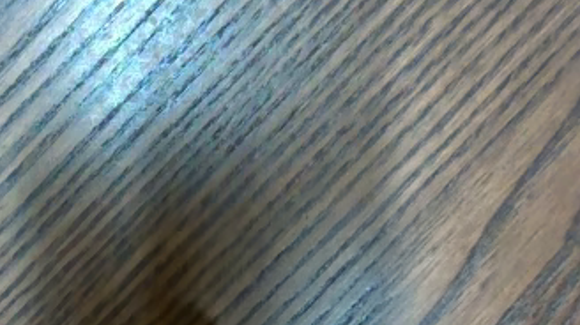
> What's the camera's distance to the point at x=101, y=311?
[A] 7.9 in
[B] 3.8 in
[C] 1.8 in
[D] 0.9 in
B
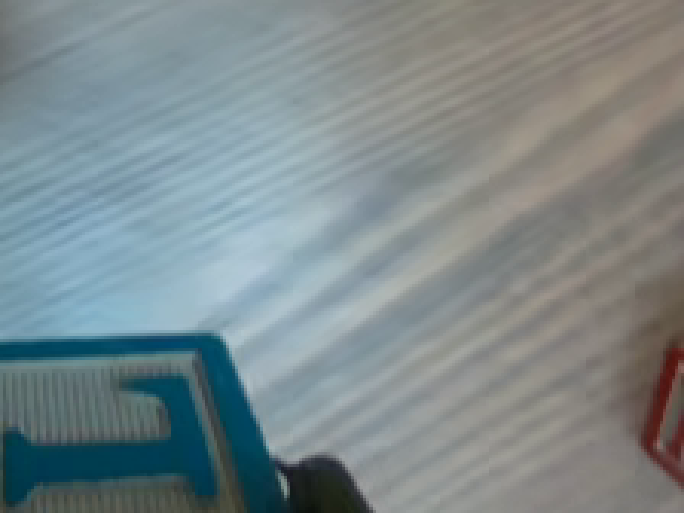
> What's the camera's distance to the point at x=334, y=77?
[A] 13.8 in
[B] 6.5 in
B
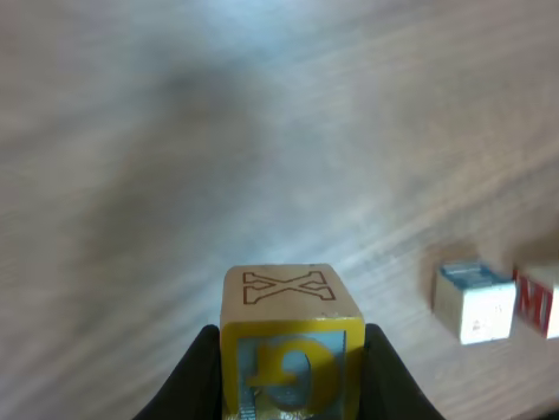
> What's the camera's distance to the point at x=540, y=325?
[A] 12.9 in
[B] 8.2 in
B
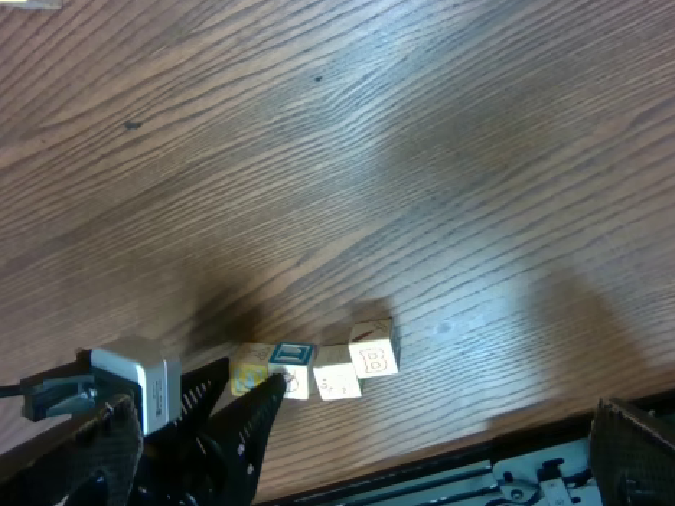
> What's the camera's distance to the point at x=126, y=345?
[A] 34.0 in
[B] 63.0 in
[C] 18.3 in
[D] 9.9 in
D
